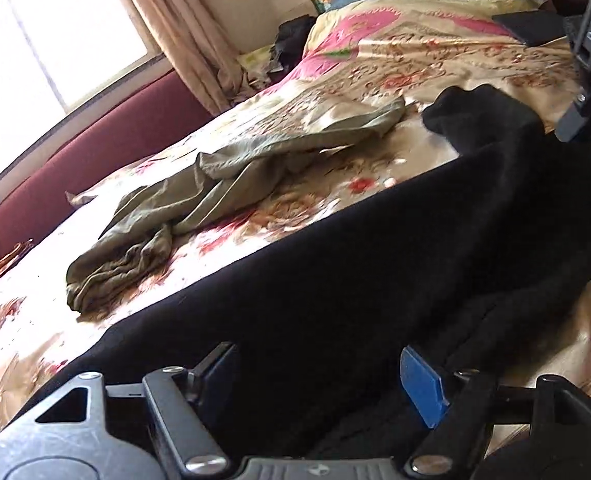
the depth at the point at (15, 165)? Give it in inches. Just the number. Answer: 70.1
What depth does the camera see the point at (364, 109) at? Give it in inches. Just the number. Answer: 25.6
Straight-line distance, the point at (157, 68) to the point at (364, 109)? Give it in inches. Just the number. Answer: 71.7
